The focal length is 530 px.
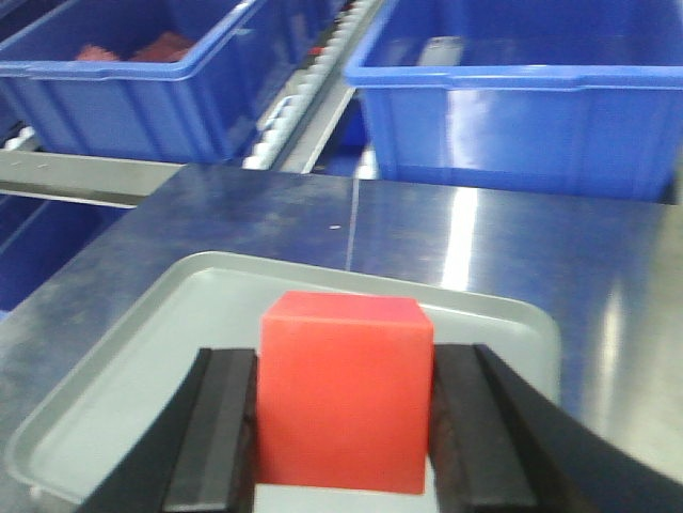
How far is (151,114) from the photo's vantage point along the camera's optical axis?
642 mm

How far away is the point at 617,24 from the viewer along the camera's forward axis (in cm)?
78.9

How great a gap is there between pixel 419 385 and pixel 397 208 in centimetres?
47.7

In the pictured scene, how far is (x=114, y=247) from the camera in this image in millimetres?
595

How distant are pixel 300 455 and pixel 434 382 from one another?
32 mm

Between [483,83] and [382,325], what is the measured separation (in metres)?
0.463

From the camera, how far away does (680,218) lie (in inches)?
19.27

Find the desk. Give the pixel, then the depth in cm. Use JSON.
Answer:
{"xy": [535, 258], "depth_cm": 47.4}

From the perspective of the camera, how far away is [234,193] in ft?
2.102

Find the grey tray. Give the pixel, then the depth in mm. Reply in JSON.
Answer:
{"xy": [128, 397], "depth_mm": 401}

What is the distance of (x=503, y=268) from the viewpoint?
18.32 inches

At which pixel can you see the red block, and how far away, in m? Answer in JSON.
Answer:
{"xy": [345, 401], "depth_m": 0.106}

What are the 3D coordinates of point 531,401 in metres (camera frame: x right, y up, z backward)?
(0.033, -0.028, -0.091)

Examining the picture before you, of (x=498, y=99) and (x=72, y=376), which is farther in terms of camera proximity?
(x=498, y=99)

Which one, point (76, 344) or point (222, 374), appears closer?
point (222, 374)

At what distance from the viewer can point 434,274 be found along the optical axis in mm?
479

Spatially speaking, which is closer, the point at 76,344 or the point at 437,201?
the point at 76,344

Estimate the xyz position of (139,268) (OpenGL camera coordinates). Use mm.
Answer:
(-209, -30, -541)

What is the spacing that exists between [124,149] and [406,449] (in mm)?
687

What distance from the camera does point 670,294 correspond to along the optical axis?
0.423 m
